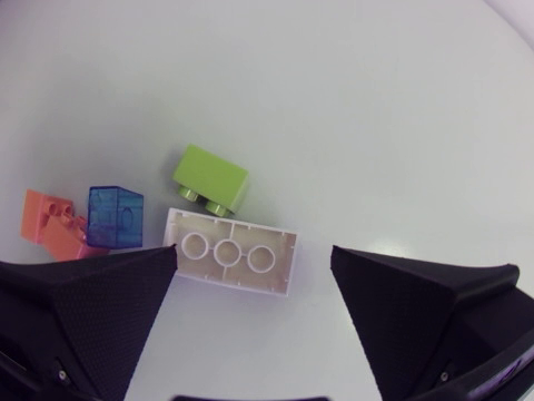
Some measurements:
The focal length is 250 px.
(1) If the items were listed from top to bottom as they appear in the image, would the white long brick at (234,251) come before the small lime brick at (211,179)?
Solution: no
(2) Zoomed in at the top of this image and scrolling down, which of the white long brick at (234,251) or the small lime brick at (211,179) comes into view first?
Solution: the small lime brick
